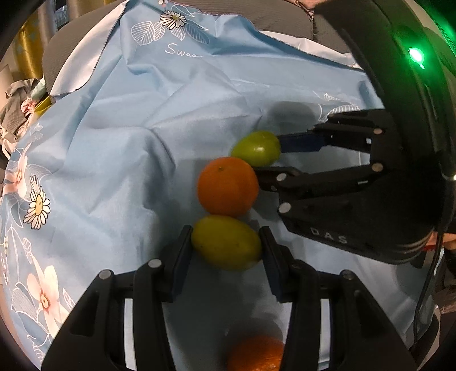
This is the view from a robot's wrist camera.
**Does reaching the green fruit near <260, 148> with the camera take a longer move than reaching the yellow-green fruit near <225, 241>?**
yes

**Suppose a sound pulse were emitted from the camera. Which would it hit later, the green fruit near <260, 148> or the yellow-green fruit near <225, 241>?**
the green fruit

